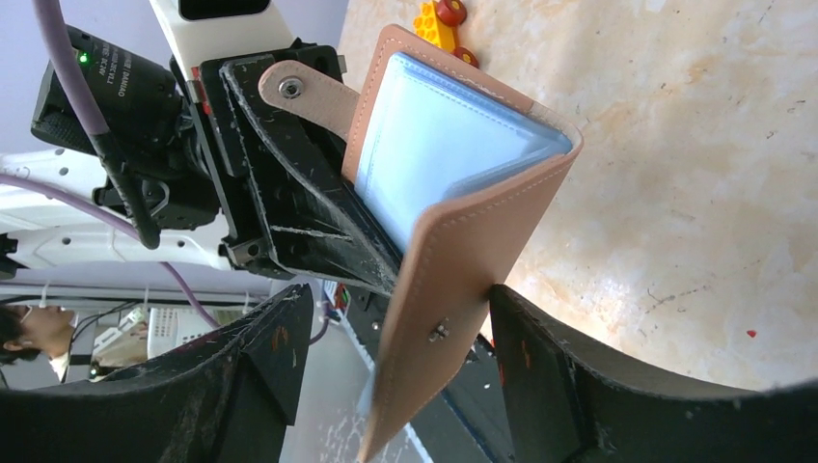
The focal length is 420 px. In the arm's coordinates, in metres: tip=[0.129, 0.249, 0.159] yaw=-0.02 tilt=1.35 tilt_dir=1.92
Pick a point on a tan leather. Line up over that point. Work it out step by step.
Tan leather: pixel (325, 103)
Going straight down, the gripper lands at: (635, 312)
Gap right in the picture ~ -0.017 m
Gap up in the picture ~ 0.077 m
Picture right, in the arm's axes = (cos(yaw), sin(yaw)) = (cos(-0.02), sin(-0.02)) = (1.000, -0.020)
Picture up, in the arm's axes = (-sin(yaw), cos(yaw)) = (0.020, 1.000)
Move = gap right * picture right + gap up * picture up = -0.017 * (1.000, -0.020) + 0.077 * (0.020, 1.000) = (-0.015, 0.077) m
New position = tip + move = (0.129, 0.249) + (-0.015, 0.077) = (0.114, 0.326) m
Length of the move = sqrt((-0.015)**2 + 0.077**2) = 0.078 m
Lined up before the move (within 0.02 m)? 0.078 >= 0.02, so no
